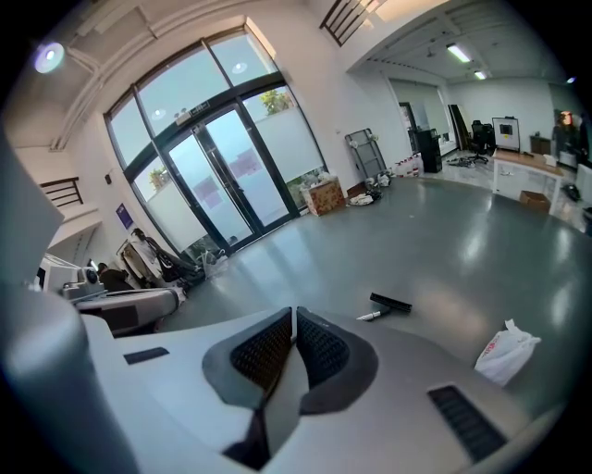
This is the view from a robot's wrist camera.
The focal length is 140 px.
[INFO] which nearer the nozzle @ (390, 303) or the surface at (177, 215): the nozzle @ (390, 303)
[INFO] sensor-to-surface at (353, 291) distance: 1.0m
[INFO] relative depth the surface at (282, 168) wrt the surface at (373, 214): 0.7m
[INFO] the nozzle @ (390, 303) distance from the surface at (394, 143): 3.4m
